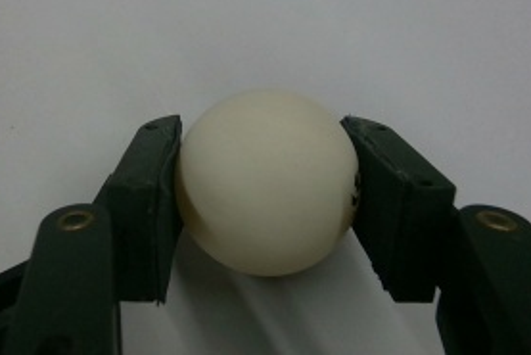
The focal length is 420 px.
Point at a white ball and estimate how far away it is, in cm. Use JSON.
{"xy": [269, 160], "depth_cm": 6.3}
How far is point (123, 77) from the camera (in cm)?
12.7
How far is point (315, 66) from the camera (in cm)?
13.3
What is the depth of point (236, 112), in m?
0.073
